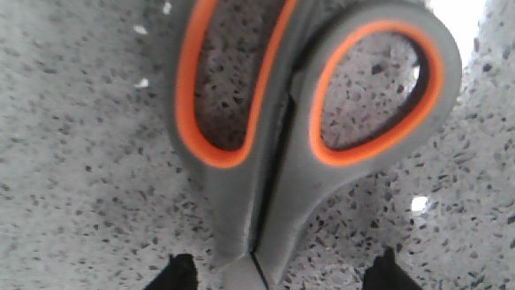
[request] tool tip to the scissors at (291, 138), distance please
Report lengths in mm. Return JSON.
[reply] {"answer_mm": 42}
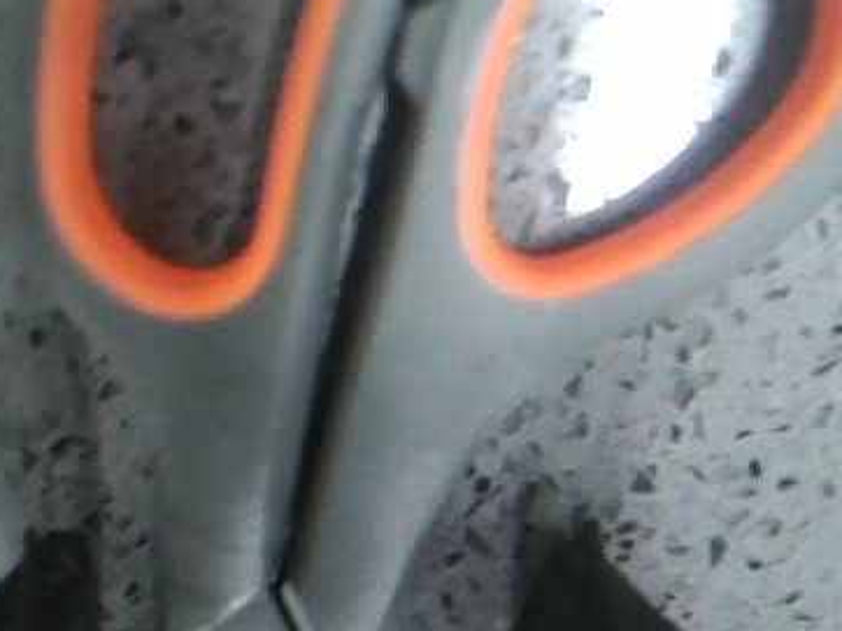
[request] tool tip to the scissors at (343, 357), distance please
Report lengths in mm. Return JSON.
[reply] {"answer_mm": 26}
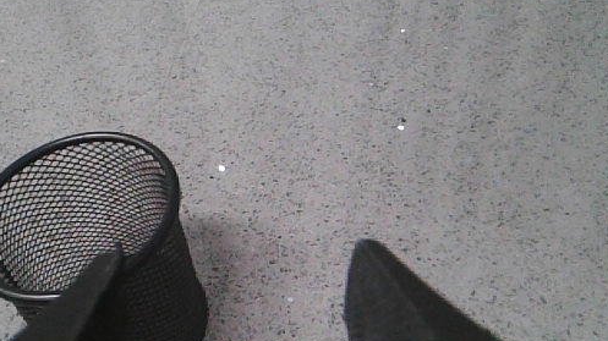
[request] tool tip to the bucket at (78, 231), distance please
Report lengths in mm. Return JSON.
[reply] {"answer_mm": 217}
